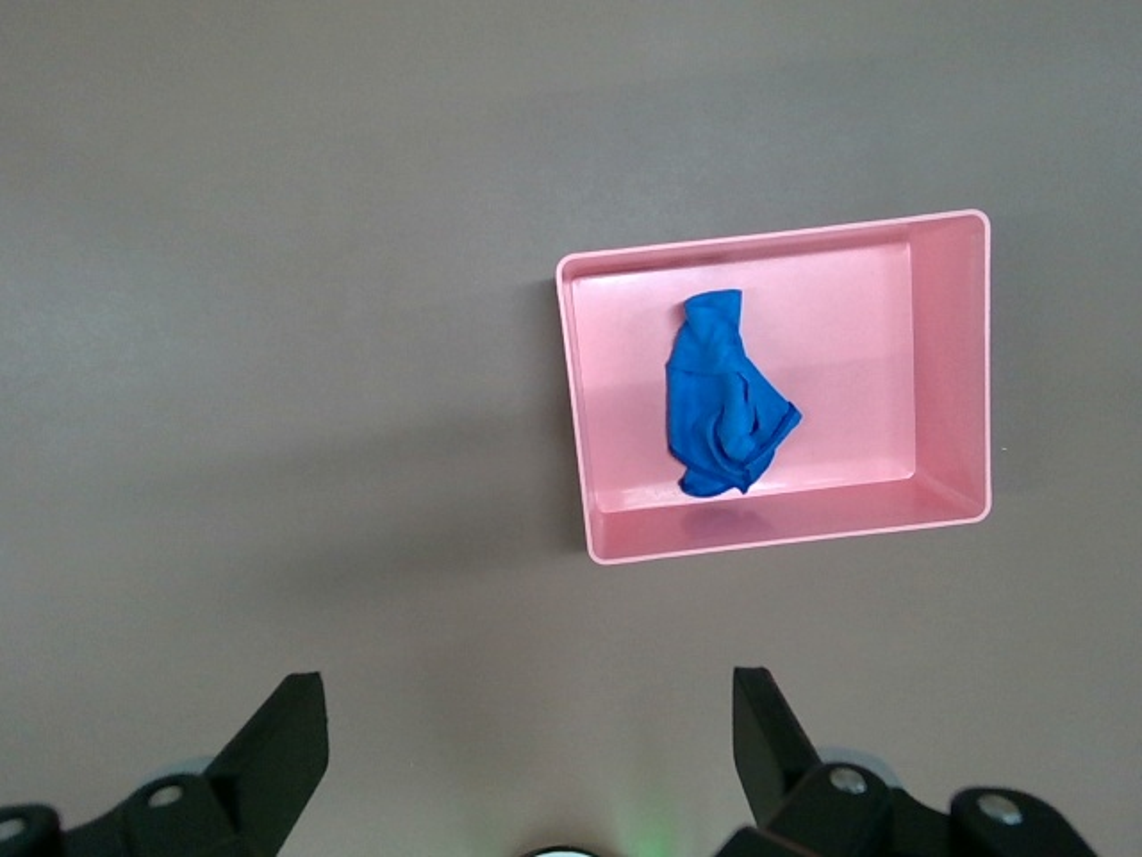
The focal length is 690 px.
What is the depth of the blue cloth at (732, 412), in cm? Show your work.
Real size ≈ 17.5 cm
Endpoints: (719, 292), (741, 491)
Size in pixels = √((741 - 719)² + (491 - 292)²) = 200 px
Distance from the camera = focal length · real size / size in pixels = 690 · 17.5 / 200 = 60.4 cm
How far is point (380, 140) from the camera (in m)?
0.579
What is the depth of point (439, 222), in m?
0.592
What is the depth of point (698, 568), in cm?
65.6
